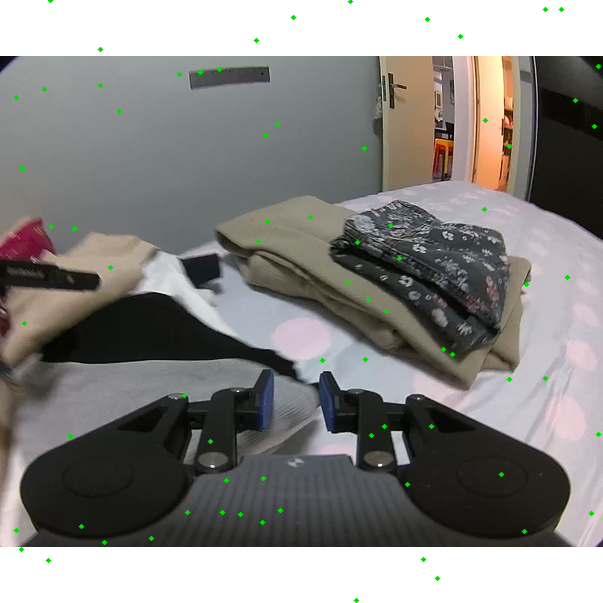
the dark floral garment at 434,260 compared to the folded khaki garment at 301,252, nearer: The dark floral garment
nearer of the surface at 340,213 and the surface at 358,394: The surface at 358,394
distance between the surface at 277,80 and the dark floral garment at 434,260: 147 cm
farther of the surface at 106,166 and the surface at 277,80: The surface at 277,80
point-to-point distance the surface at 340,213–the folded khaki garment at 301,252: 19 cm
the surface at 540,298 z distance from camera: 38 cm
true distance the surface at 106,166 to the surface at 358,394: 140 cm
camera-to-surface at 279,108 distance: 125 cm
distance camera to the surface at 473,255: 31 cm
